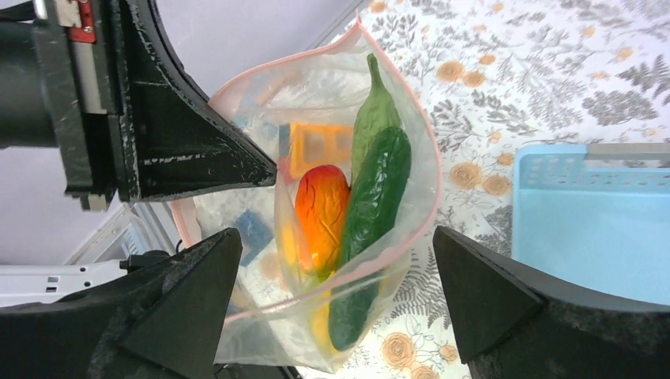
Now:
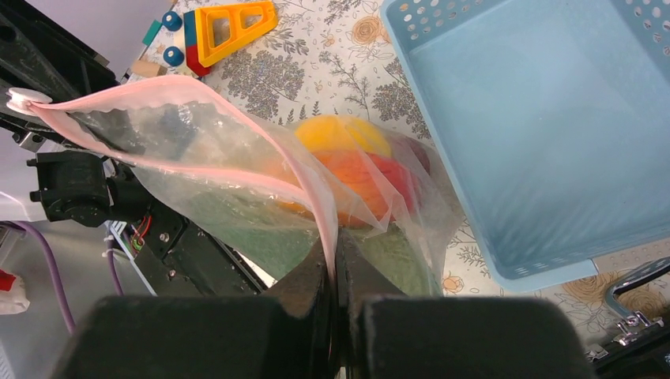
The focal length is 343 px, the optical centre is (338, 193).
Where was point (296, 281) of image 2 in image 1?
on the gripper
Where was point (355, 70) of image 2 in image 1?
[453, 213]
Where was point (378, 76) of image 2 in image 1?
[477, 224]
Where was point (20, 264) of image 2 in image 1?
hidden
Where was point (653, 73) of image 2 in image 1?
out of view
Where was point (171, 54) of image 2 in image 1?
hidden
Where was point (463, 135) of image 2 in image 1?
hidden
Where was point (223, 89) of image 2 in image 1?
hidden
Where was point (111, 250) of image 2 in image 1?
hidden
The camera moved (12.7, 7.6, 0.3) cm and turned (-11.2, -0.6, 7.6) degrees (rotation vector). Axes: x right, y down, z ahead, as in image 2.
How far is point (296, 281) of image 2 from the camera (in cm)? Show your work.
Same point in image 1: it moves with the camera, so can't triangulate
Depth ≈ 8.6 cm
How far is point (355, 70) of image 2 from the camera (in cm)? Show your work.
Same point in image 1: (453, 213)
Lens distortion: small
Without the rotation = (453, 213) rotated by (11.2, 0.6, -7.6) degrees = (456, 130)
Disparity in x = 456 − 355 = 101 px
Pixels from centre = 456 − 338 = 118 px
Depth = (focal length × move right − pixels from centre × move ahead) / disparity = (343 × 12.7 − 118 × 0.3) / 101 = (4356.1 − 35.4) / 101 = 4320.7 / 101 = 42.8 cm
